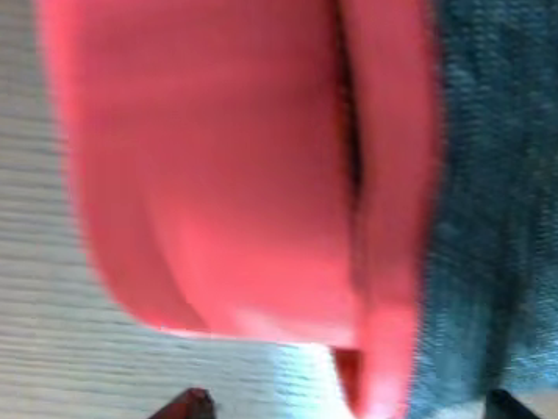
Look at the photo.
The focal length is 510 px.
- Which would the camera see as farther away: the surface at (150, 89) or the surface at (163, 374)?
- The surface at (163, 374)
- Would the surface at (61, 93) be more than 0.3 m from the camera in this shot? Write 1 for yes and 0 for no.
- 0
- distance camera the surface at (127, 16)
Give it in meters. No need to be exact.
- 0.10 m
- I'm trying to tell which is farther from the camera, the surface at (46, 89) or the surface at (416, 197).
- The surface at (46, 89)
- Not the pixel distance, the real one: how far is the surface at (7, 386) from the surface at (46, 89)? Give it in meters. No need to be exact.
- 0.10 m
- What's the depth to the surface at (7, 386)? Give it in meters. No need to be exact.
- 0.16 m
